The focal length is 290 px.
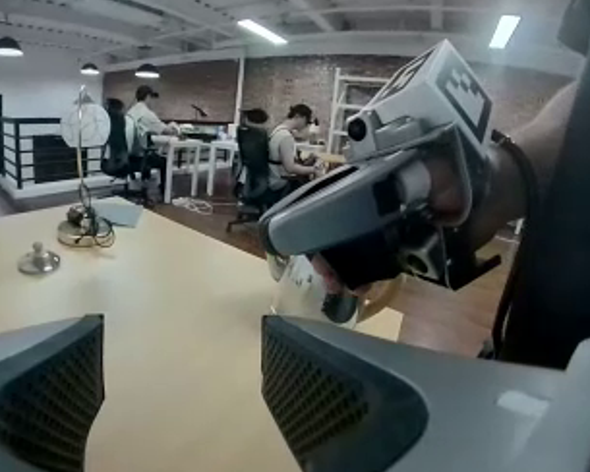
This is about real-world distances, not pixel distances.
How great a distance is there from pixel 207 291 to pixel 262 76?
16.420 ft

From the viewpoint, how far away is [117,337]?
0.395 m

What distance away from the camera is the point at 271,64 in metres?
4.601

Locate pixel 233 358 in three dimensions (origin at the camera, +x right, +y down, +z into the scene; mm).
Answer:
(-84, 190, 439)

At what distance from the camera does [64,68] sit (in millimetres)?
3785

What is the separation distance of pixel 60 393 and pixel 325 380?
69mm

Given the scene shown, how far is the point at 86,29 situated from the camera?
3.286 metres

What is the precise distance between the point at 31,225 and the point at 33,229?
0.029 metres

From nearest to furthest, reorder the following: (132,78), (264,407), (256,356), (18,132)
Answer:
(264,407), (256,356), (18,132), (132,78)

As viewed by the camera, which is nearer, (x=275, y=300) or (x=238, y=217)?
(x=275, y=300)

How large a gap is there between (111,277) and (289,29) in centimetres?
516.7

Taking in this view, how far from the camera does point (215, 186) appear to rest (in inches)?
169.72

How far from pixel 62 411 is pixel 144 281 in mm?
549

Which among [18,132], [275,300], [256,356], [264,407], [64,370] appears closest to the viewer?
[64,370]

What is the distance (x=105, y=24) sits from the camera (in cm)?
343.3

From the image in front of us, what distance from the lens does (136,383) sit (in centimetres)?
33.8

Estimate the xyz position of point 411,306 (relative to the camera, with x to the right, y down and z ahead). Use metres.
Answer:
(0.854, 0.515, 2.267)

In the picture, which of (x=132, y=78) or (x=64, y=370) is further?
(x=132, y=78)

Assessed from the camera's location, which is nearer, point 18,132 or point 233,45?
point 18,132

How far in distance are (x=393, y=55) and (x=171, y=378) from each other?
5176 millimetres

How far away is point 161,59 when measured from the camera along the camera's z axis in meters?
4.455

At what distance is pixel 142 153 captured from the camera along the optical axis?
2.651 metres

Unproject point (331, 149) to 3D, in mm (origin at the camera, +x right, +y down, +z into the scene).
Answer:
(635, -1365, 4813)
